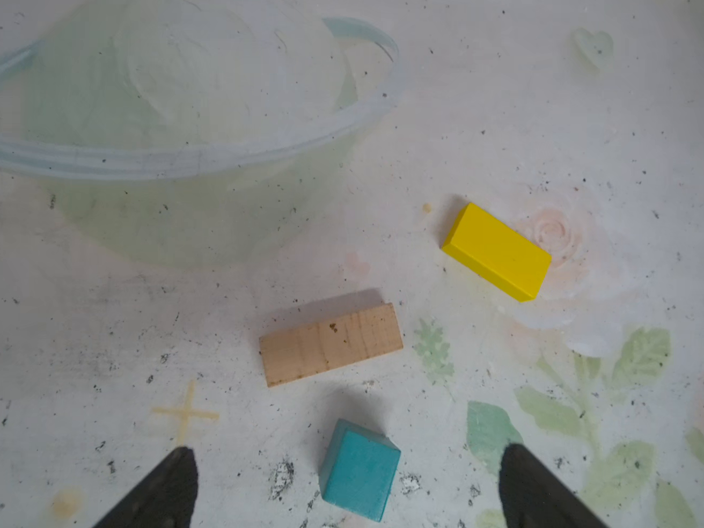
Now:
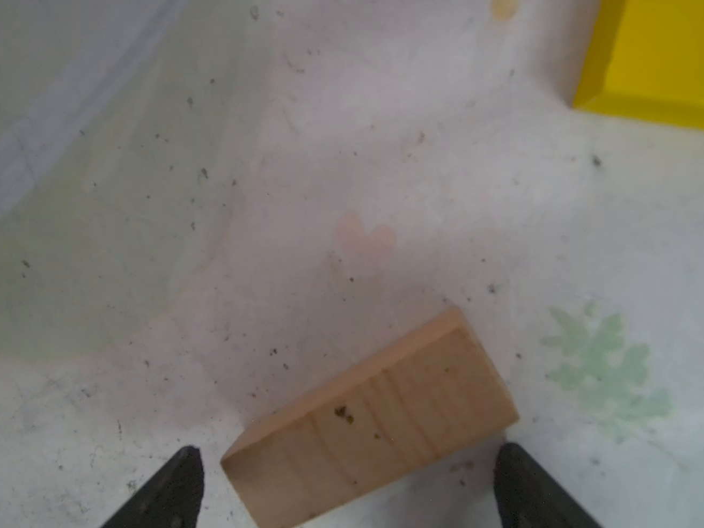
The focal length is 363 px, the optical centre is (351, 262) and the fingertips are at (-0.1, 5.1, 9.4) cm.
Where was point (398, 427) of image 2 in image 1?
[355, 339]
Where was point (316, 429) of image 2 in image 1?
[318, 331]
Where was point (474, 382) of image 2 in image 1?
[391, 326]
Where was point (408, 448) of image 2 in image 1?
[356, 350]
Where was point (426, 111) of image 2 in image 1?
[393, 228]
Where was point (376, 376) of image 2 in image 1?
[352, 314]
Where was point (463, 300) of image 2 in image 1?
[389, 303]
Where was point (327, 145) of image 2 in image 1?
[353, 222]
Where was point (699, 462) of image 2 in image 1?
[459, 398]
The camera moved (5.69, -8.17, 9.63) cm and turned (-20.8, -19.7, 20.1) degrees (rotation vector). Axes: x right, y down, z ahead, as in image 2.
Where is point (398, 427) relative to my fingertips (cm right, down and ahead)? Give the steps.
Match in image 1: (355, 339)
Lens distortion: small
With the camera's turn undone = (355, 339) rotated by (20.8, 19.7, -20.1) degrees = (488, 178)
Parallax in y = 178 − 427 = -249 px
Pixels from centre = 178 − 262 = -84 px
Depth = (focal length × move down − pixels from centre × move ahead) / parallax = (363 × (-8.17) − (-84) × 9.63) / (-249) = (-2965.71 − (-808.92)) / (-249) = -2156.79 / (-249) = 8.7 cm
Right of the camera ≈ 1.1 cm
Down from the camera ≈ 3.7 cm
Offset = (right, down, depth) − fingertips = (1.1, 3.7, 8.7) − (-0.1, 5.1, 9.4) = (1.2, -1.4, -0.7) cm
If I closed now, would that point be between the fingertips? maybe
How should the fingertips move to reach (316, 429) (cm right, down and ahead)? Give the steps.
Match in image 1: (318, 331)
Lens distortion: small
With the camera's turn undone = (318, 331) rotated by (20.8, 19.7, -20.1) degrees = (447, 184)
Parallax in y = 184 − 429 = -245 px
Pixels from centre = 184 − 262 = -78 px
Depth = (focal length × move down − pixels from centre × move ahead) / parallax = (363 × (-8.17) − (-78) × 9.63) / (-245) = (-2965.71 − (-751.14)) / (-245) = -2214.57 / (-245) = 9.0 cm
Right of the camera ≈ -0.9 cm
Down from the camera ≈ 3.9 cm
Offset = (right, down, depth) − fingertips = (-0.9, 3.9, 9.0) − (-0.1, 5.1, 9.4) = (-0.8, -1.2, -0.4) cm
If I closed now, would that point be between the fingertips? maybe
